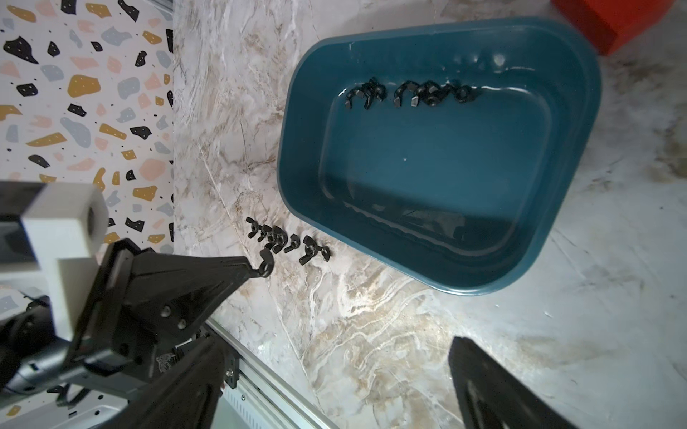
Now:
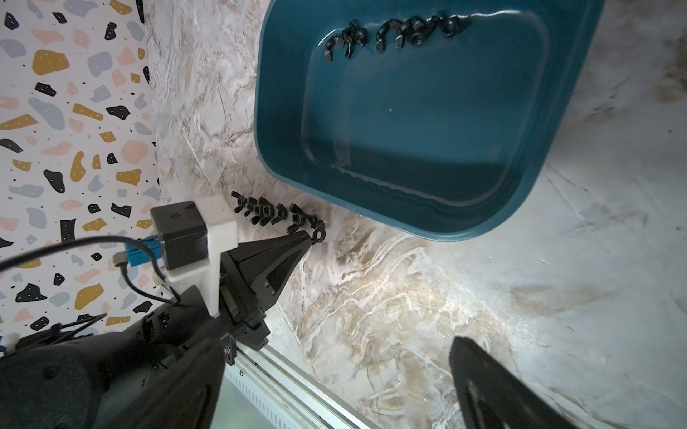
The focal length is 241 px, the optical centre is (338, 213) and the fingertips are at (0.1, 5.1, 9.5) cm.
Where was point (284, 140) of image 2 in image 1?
[303, 177]
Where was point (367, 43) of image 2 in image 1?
[385, 98]
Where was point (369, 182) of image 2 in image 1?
[382, 223]
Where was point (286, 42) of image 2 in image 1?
[311, 89]
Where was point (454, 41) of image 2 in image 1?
[465, 107]
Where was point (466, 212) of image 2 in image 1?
[473, 262]
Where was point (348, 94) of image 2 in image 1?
[365, 140]
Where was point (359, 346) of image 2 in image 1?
[366, 381]
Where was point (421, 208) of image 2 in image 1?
[431, 254]
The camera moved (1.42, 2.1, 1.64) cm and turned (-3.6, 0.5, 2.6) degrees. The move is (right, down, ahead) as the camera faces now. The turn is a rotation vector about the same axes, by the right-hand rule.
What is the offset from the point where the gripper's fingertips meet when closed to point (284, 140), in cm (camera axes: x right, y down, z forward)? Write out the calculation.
Match in image 1: (303, 177)
Lens distortion: small, but non-square pixels can throw off triangulation
Depth by eye ≈ 27.6 cm
Right of the camera ≈ -6.1 cm
Down from the camera ≈ -7.7 cm
From the fingertips = (right, down, depth) - fingertips = (-6.1, -7.7, 27.6) - (0.1, 5.1, 9.5) = (-6.2, -12.8, 18.1) cm
Would the fingertips close on that exact spot? no
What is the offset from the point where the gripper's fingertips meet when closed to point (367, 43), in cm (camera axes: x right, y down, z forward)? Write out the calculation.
Match in image 1: (385, 98)
Lens distortion: small, but non-square pixels can throw off triangulation
Depth by eye ≈ 23.3 cm
Right of the camera ≈ 2.8 cm
Down from the camera ≈ -15.3 cm
From the fingertips = (right, down, depth) - fingertips = (2.8, -15.3, 23.3) - (0.1, 5.1, 9.5) = (2.7, -20.4, 13.8) cm
Would the fingertips close on that exact spot? no
